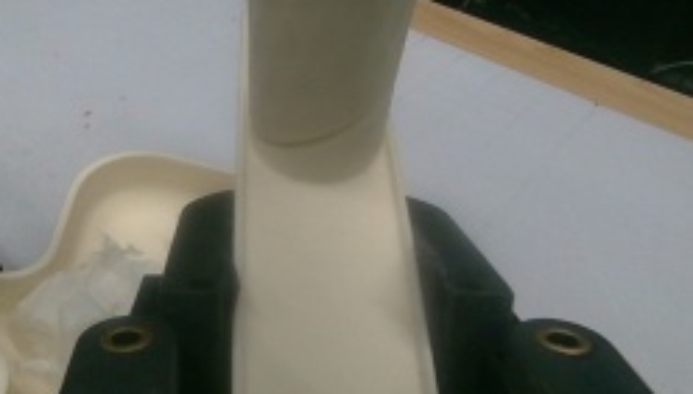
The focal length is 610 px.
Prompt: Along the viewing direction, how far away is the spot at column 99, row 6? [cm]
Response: Roughly 42 centimetres.

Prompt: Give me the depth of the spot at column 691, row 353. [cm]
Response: Somewhere near 26 centimetres.

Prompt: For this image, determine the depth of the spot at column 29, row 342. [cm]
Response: About 18 centimetres from the camera.

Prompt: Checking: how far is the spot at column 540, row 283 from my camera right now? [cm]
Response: Close to 27 centimetres.

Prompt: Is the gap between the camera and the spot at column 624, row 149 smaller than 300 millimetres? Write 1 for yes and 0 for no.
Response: 0

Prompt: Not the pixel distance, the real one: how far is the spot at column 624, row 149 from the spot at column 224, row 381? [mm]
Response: Best guess: 337 millimetres.

